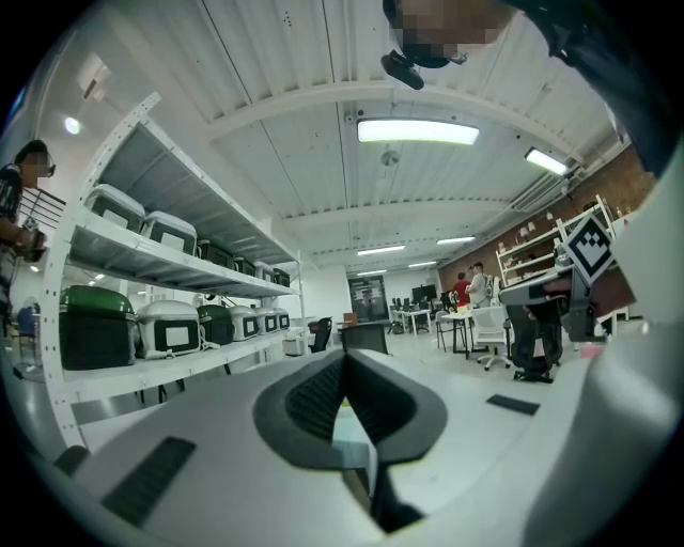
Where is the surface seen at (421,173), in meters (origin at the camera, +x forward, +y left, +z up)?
(2.007, -1.145, 1.455)

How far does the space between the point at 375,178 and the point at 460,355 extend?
3275 millimetres

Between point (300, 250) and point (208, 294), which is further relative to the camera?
point (300, 250)

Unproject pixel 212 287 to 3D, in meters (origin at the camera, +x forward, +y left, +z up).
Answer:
(1.043, 1.012, -0.117)

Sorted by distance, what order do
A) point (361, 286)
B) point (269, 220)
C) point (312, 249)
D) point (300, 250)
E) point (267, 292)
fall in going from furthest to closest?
1. point (361, 286)
2. point (312, 249)
3. point (300, 250)
4. point (269, 220)
5. point (267, 292)

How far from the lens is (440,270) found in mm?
5476

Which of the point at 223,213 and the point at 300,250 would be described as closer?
the point at 223,213

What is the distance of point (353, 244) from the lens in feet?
14.480

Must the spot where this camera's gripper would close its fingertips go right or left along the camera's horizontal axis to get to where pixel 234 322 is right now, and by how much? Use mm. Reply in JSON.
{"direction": "left", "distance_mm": 759}

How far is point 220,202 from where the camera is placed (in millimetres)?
758

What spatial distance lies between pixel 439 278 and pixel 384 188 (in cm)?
449.2

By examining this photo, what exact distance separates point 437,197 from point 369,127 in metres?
2.200

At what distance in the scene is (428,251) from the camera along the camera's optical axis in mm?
4988

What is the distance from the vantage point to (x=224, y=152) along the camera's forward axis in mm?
1226

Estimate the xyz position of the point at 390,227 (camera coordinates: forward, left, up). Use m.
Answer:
(3.621, -1.109, 1.076)

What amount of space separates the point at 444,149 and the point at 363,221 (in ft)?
6.464

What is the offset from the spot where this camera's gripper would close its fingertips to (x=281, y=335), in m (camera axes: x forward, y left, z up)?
(1.125, 0.517, -0.470)

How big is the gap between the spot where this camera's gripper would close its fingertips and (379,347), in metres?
1.708

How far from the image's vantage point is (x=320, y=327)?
214.6cm

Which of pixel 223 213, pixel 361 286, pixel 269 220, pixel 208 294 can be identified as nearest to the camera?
pixel 223 213

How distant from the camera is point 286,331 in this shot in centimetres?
145.9

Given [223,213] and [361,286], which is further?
[361,286]

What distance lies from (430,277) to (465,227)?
2.156 metres

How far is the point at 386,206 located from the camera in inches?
106.37

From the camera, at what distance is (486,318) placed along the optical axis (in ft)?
5.490

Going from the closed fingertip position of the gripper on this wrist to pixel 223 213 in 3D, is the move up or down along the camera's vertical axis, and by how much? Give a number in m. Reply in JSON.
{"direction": "up", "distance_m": 0.439}

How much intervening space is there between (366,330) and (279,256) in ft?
4.277
